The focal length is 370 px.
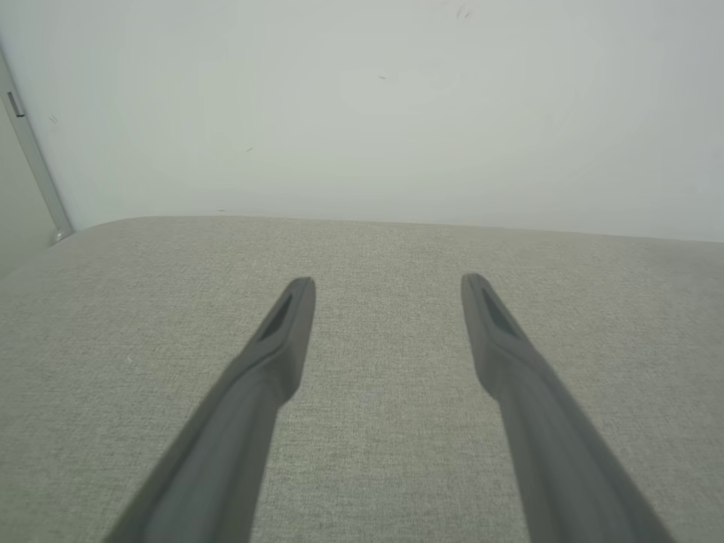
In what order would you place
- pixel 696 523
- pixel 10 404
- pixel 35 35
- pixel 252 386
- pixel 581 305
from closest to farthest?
pixel 252 386, pixel 696 523, pixel 10 404, pixel 581 305, pixel 35 35

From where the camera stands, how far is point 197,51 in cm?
55.5

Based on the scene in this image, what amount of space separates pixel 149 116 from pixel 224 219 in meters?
0.263

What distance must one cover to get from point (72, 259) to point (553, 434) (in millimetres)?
483

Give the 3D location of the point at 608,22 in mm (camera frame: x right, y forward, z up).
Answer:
(361, 486, 369)

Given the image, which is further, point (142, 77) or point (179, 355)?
point (142, 77)

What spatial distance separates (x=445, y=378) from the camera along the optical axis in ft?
0.836

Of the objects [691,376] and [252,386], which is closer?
[252,386]

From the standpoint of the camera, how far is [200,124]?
0.611 m

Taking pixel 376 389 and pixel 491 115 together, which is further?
pixel 491 115

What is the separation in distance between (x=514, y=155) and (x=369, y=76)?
0.269m

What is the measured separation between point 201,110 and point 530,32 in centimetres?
51.5

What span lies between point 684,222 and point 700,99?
23.0 centimetres

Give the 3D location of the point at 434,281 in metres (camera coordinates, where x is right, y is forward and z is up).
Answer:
(0.069, 0.353, -0.009)

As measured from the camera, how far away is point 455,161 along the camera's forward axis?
60.9cm

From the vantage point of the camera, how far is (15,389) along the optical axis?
0.853 ft

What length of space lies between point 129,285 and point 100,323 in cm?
5.3

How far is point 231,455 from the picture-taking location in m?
0.065

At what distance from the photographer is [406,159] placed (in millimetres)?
614

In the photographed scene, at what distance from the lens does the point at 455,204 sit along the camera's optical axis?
0.648 meters

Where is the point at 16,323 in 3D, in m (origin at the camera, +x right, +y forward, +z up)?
(-0.275, 0.318, -0.042)

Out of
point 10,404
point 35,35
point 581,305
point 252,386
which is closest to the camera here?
point 252,386

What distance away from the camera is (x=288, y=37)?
0.536 metres
